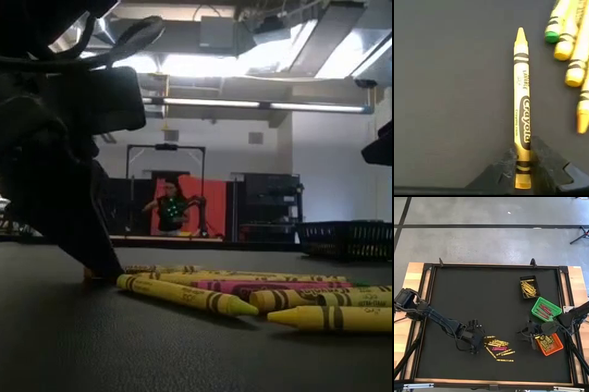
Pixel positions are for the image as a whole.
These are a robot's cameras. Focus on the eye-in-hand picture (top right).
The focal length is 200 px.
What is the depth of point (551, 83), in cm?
11.6
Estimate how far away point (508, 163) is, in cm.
7.8
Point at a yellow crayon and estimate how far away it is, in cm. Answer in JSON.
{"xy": [522, 105], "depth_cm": 10.7}
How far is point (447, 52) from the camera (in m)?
0.123
